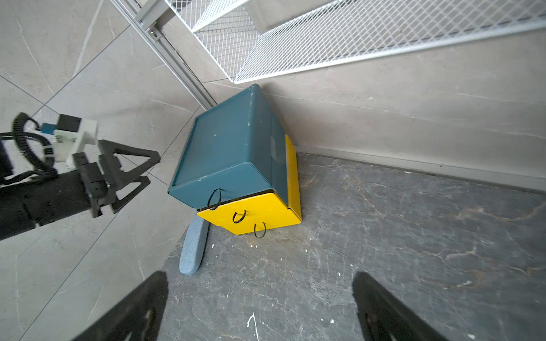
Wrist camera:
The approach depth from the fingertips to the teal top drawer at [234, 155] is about 8.7 inches.
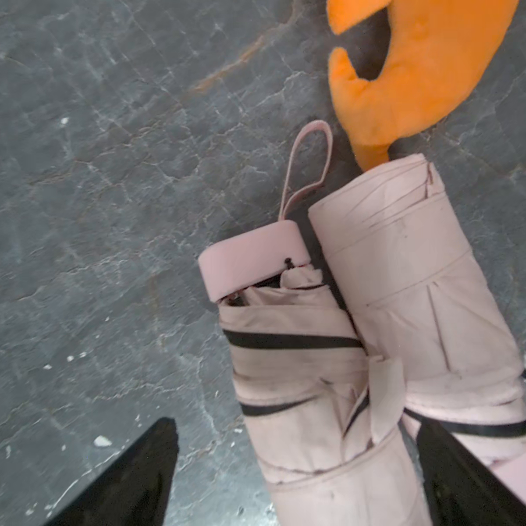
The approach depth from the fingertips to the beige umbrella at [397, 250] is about 2.2 inches.
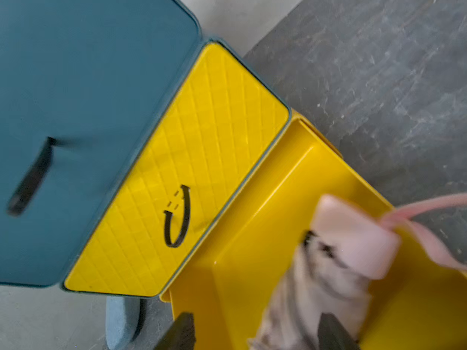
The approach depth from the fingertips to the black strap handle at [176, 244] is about 2.9 inches.
